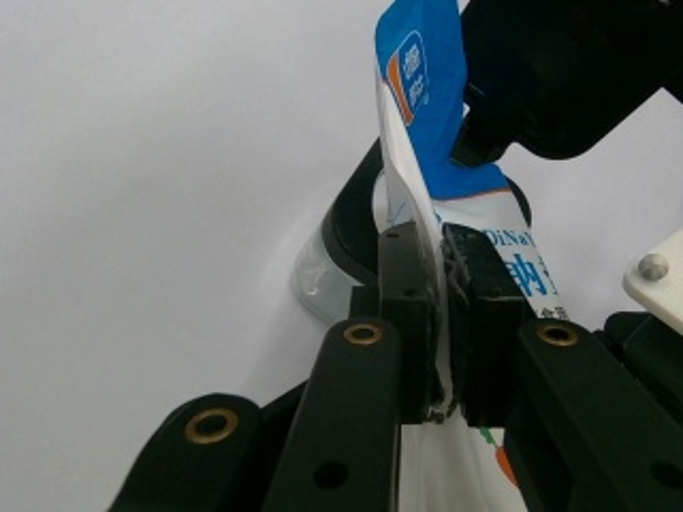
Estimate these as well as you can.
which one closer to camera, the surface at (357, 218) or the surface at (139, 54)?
the surface at (357, 218)
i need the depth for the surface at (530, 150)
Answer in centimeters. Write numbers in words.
nineteen centimetres
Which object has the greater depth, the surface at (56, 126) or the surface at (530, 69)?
the surface at (56, 126)
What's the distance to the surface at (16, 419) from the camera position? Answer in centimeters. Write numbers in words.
nineteen centimetres
